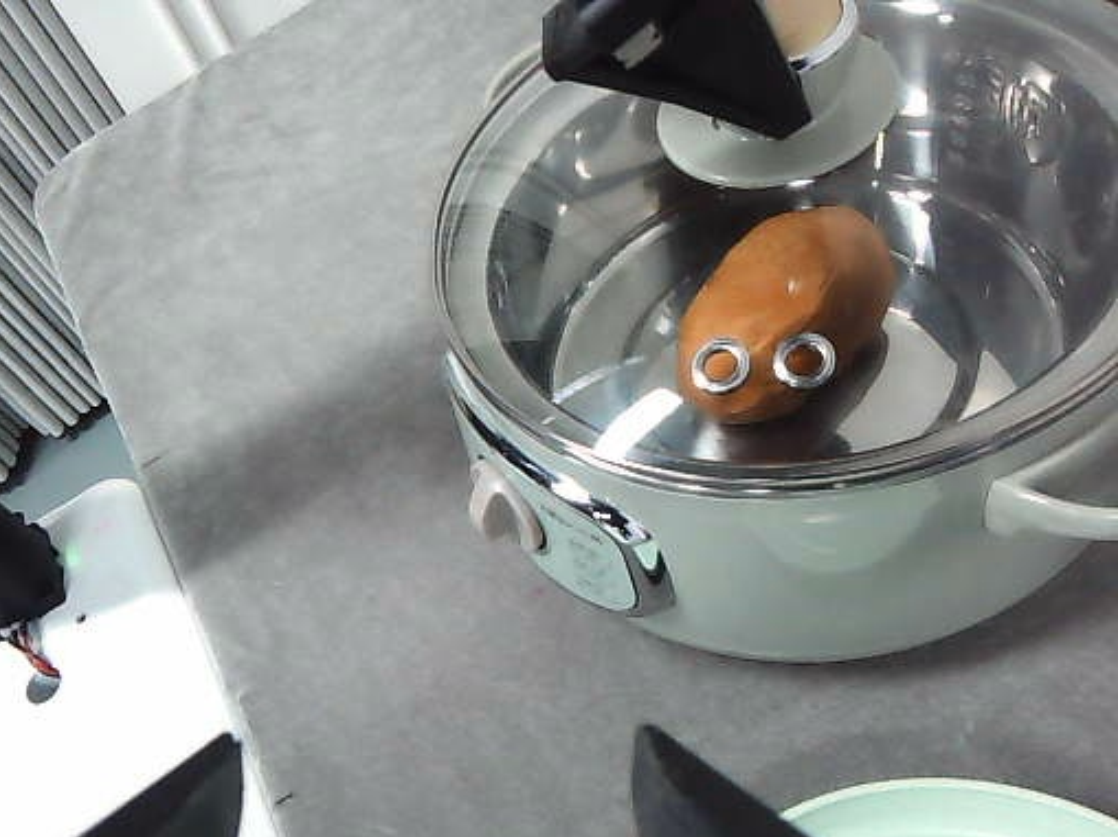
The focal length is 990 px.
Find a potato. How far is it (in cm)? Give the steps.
Location: (807, 273)
Edges: (708, 413), (862, 216)
Size in pixels = sqrt((862 - 708)^2 + (413 - 216)^2) = 250 px
Real size: about 8.8 cm
Depth = focal length * real size / size in pixels = 990 * 8.8 / 250 = 34.8 cm
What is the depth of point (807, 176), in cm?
28.8
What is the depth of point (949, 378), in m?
0.39
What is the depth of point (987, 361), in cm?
37.8
